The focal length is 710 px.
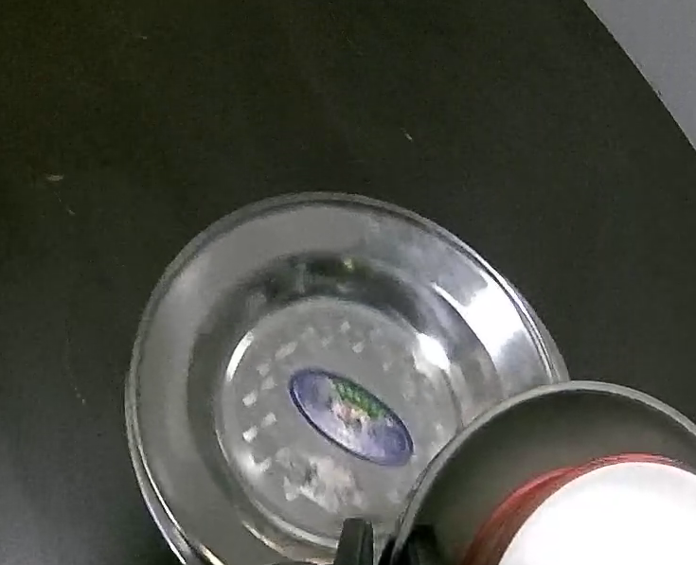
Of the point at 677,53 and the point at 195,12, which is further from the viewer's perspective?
the point at 677,53

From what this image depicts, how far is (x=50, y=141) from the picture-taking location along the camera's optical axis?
28.7 cm

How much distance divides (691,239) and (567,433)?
0.278 metres

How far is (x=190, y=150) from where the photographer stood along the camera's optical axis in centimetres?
30.8

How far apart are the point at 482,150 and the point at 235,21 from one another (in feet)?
0.491

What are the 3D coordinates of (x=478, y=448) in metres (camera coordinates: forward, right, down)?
(0.170, 0.032, 0.041)

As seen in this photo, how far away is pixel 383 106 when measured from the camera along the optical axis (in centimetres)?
36.2

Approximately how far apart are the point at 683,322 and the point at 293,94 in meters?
0.240

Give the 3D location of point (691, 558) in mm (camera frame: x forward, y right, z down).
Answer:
(156, 88, 69)

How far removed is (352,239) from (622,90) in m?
0.286

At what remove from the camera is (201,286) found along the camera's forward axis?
24.4 centimetres

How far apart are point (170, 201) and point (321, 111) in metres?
0.096

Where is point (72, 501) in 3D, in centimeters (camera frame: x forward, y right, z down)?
(21.9, -9.5, 7.2)

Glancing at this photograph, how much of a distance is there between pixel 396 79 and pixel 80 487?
26.3cm

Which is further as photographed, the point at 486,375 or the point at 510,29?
the point at 510,29

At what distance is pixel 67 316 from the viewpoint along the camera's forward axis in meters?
0.252

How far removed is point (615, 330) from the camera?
13.26 inches

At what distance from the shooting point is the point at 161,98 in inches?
12.52

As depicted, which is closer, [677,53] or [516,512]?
[516,512]

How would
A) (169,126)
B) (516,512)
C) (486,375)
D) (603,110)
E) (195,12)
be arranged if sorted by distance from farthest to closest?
1. (603,110)
2. (195,12)
3. (169,126)
4. (486,375)
5. (516,512)

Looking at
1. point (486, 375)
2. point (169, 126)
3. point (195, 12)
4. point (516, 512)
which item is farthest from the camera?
point (195, 12)

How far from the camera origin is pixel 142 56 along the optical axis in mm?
328

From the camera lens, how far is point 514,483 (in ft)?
0.554
